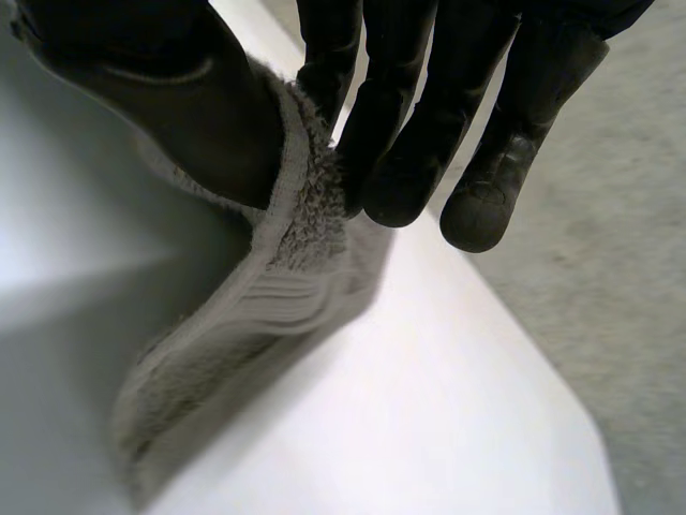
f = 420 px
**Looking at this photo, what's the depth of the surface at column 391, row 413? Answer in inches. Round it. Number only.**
10

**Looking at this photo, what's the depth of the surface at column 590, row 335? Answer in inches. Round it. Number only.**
25

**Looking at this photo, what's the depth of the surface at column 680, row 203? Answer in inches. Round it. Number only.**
22

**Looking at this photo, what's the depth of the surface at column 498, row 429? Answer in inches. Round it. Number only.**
14

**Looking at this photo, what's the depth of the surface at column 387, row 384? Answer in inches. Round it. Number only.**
11

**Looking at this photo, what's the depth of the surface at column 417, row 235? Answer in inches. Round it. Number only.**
22

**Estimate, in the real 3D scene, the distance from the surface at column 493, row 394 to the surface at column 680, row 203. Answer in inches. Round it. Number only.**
16

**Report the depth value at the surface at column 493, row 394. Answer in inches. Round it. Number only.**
16

